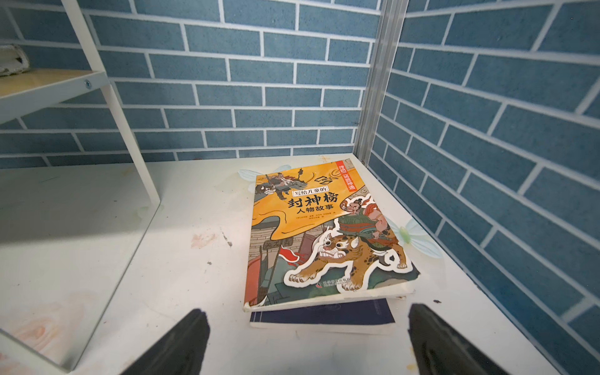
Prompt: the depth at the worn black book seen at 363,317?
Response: 20.3 cm.

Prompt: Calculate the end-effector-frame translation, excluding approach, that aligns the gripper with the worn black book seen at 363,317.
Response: Right 5.7 cm / down 10.2 cm.

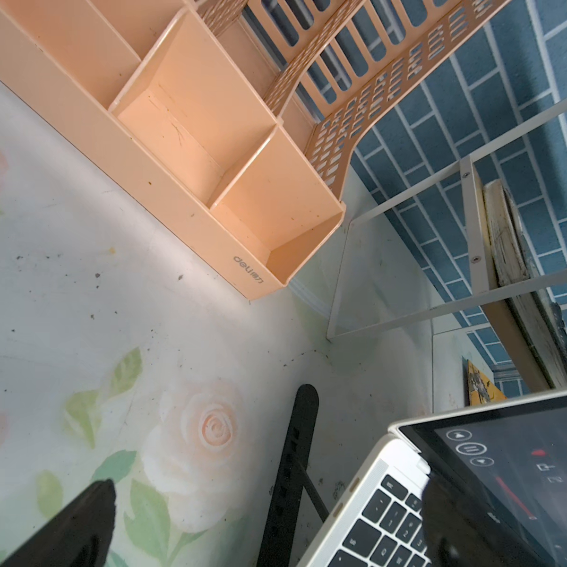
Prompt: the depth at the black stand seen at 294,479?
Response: 26.1 cm.

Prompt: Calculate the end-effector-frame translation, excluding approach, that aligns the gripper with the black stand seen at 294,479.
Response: Right 2.0 cm / down 15.5 cm.

